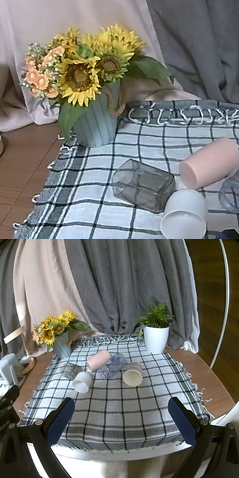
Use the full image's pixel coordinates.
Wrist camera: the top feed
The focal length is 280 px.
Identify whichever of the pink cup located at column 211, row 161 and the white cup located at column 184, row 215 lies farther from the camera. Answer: The pink cup is deeper.
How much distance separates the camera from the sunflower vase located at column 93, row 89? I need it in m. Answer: That's 0.515 meters.
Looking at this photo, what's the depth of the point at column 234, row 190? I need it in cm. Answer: Roughly 41.2 centimeters.
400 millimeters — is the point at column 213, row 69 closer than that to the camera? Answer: no
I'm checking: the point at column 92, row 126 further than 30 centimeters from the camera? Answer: yes
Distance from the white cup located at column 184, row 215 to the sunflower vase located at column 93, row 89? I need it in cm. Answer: ~27.7 centimeters
